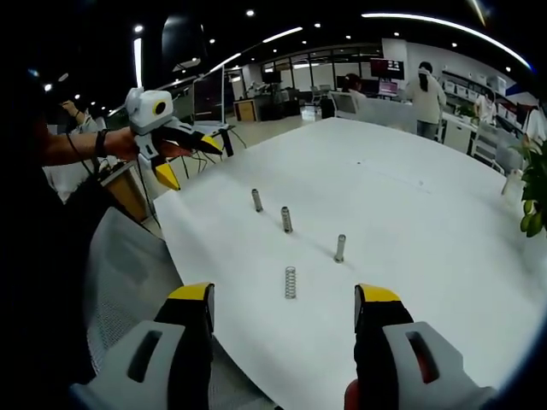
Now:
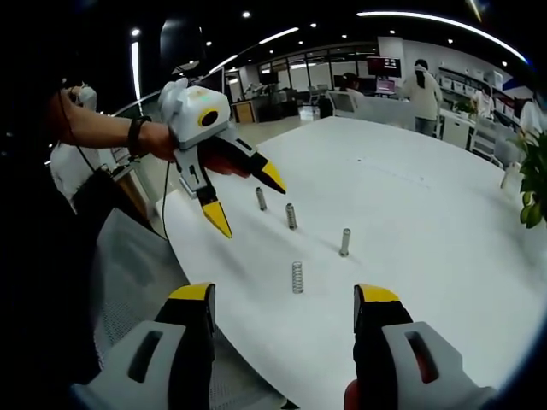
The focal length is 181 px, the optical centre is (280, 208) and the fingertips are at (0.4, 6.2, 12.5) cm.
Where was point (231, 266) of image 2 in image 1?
[225, 267]
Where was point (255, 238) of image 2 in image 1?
[250, 240]
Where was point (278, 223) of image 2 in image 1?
[273, 226]
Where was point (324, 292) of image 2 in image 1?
[319, 296]
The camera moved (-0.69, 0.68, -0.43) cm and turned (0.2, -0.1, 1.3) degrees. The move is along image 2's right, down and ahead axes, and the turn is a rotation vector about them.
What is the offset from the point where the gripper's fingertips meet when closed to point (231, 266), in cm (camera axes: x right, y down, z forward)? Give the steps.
Match in image 1: (225, 267)
Lens distortion: small
Corrected for the turn = (225, 267) rotated by (-0.2, 0.1, -1.3) degrees = (227, 269)
Disparity in x = 227 - 231 = -4 px, too small to triangulate
Estimated depth: about 31.2 cm
Right of the camera: about -9.0 cm
Down from the camera: about 10.5 cm
From the fingertips = (right, down, depth) - fingertips = (-9.0, 10.5, 31.2) - (0.4, 6.2, 12.5) = (-9.4, 4.3, 18.7) cm
Between the fingers? no
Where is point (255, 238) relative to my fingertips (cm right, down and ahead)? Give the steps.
Match in image 1: (250, 240)
Lens distortion: small
Corrected for the turn = (250, 240) rotated by (-0.2, 0.1, -1.3) degrees = (251, 241)
Disparity in x = 251 - 255 = -4 px, too small to triangulate
Estimated depth: about 35.6 cm
Right of the camera = (x - centre x) * depth / focal length = (255 - 280) * 35.6 / 181 = -4.9 cm
Down from the camera = (y - centre y) * depth / focal length = (238 - 208) * 35.6 / 181 = 5.9 cm
From the fingertips = (right, down, depth) - fingertips = (-4.9, 5.9, 35.6) - (0.4, 6.2, 12.5) = (-5.3, -0.3, 23.1) cm
Between the fingers? no
